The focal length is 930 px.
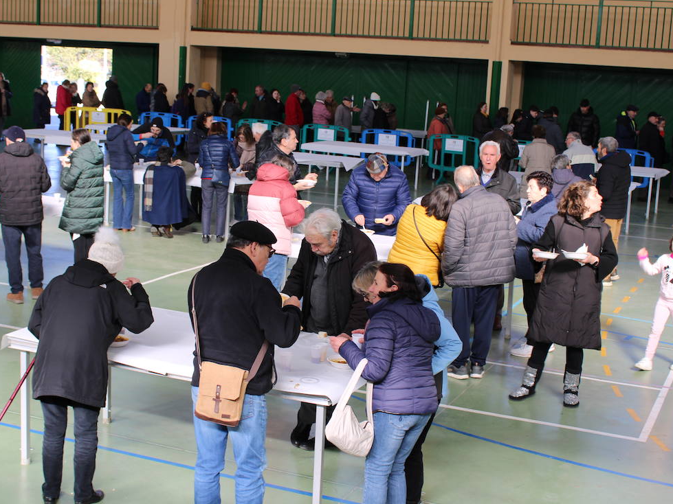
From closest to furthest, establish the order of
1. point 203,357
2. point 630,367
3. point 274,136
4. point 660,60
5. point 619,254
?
point 203,357, point 630,367, point 274,136, point 619,254, point 660,60

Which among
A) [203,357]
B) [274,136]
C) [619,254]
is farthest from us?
[619,254]

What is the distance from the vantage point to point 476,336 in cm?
719

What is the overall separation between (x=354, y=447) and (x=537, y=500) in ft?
5.10

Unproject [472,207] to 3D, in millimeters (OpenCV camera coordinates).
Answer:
(951, -315, 6540)

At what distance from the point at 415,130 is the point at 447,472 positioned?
18.0 meters

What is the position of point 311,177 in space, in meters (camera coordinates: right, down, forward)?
(-0.24, -0.71, 8.85)

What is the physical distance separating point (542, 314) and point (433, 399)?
245cm

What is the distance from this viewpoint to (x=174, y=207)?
12016 mm

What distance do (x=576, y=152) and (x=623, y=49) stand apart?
31.1ft

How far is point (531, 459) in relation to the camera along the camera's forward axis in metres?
5.70

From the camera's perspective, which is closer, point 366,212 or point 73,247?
point 366,212

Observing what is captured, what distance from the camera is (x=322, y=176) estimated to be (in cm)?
1962

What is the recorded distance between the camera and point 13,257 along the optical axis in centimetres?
831

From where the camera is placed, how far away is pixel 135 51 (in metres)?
25.0

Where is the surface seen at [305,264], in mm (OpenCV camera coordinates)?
(-185, 76, 5543)

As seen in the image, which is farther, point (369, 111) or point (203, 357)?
point (369, 111)

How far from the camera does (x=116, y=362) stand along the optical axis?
487cm

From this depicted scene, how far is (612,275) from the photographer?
1106 cm

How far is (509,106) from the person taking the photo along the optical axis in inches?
846

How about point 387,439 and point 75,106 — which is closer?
point 387,439

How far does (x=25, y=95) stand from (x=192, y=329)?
2279 cm

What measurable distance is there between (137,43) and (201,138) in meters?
11.4
